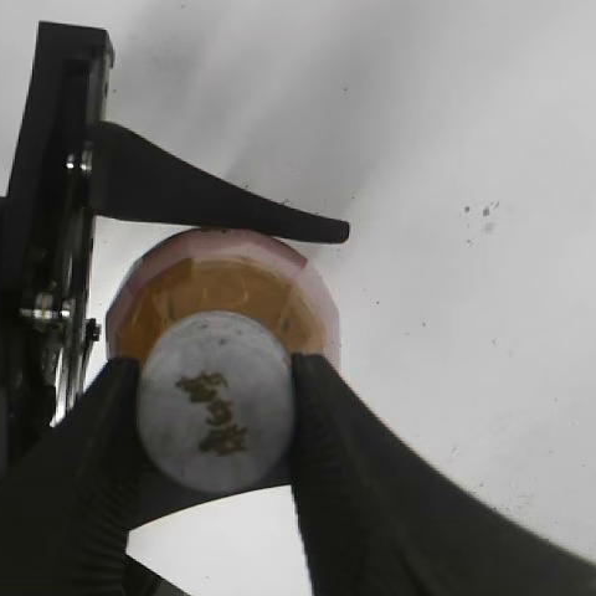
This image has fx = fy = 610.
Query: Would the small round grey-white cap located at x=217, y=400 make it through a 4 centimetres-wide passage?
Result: yes
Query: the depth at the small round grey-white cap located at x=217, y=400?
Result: 105 millimetres
